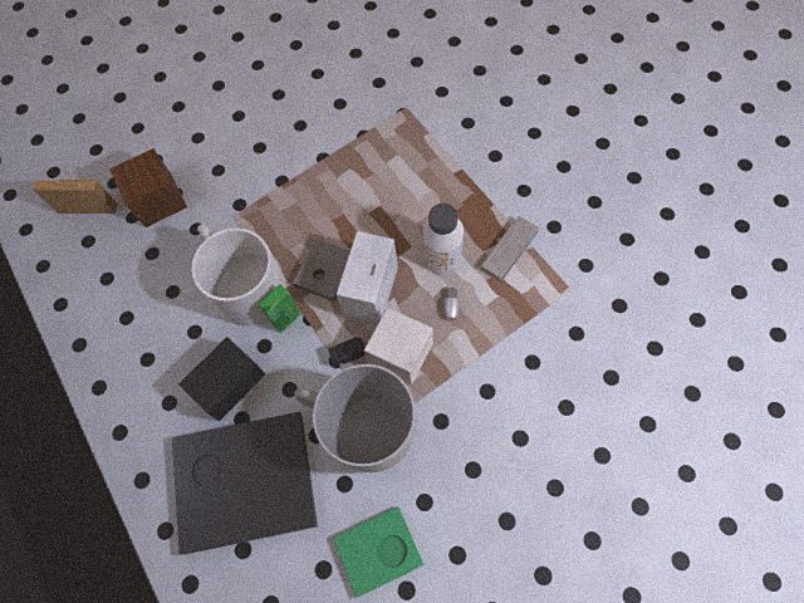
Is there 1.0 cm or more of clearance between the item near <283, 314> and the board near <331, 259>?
yep
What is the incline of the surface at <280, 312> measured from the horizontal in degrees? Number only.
90
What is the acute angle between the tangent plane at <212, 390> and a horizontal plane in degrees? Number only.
0
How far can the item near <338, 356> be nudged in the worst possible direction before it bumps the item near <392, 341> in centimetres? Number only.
0.7
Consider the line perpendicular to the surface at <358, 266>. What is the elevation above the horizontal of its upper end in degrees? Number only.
90
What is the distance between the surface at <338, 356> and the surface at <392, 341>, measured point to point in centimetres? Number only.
7.1
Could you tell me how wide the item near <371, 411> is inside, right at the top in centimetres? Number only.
9.1
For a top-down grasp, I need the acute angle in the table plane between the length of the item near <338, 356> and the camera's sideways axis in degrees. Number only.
22
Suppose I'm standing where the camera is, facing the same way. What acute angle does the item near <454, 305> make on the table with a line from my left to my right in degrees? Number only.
87
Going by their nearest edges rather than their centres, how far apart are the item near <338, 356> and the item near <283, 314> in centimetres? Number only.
5.9
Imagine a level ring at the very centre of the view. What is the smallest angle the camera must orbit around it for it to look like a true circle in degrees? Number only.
22
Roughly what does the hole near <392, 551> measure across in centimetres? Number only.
3.0
